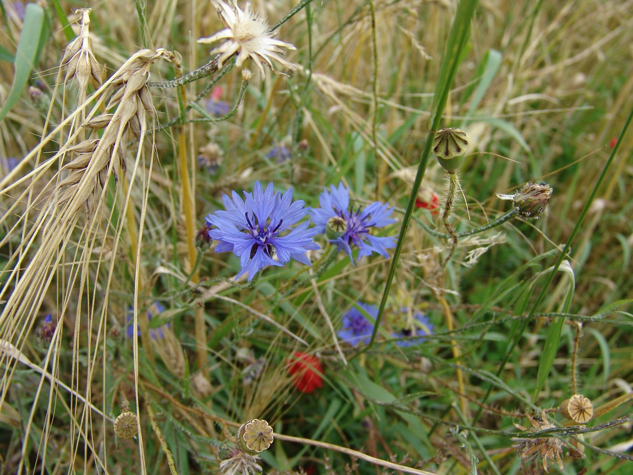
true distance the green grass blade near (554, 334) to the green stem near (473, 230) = 69 mm.
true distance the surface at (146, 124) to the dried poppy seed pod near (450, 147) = 112 mm.
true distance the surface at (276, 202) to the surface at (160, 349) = 112 mm.
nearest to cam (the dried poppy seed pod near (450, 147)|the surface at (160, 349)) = The dried poppy seed pod near (450, 147).
